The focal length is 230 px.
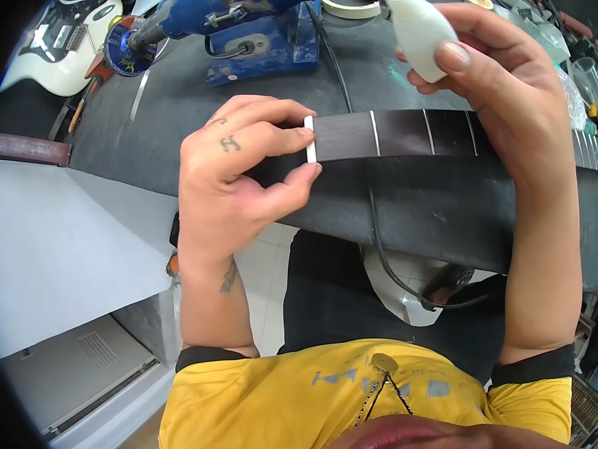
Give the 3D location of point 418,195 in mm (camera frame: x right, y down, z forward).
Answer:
(115, -28, 199)

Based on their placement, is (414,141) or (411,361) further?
(411,361)

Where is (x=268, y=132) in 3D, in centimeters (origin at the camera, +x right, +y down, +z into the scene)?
(-2.0, -5.6, 13.2)

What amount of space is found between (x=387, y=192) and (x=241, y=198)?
0.135 meters

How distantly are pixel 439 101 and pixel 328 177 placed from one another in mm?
149

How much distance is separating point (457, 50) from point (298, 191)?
0.444ft

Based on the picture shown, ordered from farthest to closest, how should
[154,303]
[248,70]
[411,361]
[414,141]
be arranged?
1. [154,303]
2. [411,361]
3. [248,70]
4. [414,141]

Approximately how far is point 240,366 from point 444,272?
2.932ft

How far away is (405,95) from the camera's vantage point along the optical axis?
0.193 meters

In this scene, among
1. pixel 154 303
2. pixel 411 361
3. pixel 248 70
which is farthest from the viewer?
pixel 154 303

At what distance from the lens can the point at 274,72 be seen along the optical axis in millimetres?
220

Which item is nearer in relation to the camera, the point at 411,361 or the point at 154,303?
the point at 411,361

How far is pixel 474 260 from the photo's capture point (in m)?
0.187

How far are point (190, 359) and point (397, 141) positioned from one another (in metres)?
0.356

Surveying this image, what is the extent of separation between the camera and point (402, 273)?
36.73 inches

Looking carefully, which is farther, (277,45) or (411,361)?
(411,361)

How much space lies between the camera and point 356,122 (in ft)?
0.534

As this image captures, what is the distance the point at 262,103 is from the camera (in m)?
0.148

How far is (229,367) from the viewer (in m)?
0.237

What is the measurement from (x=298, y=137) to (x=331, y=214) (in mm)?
92

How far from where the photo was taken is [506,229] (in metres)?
0.174

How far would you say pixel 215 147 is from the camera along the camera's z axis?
0.126 m

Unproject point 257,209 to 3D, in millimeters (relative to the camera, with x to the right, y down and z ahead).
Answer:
(-29, -11, 159)
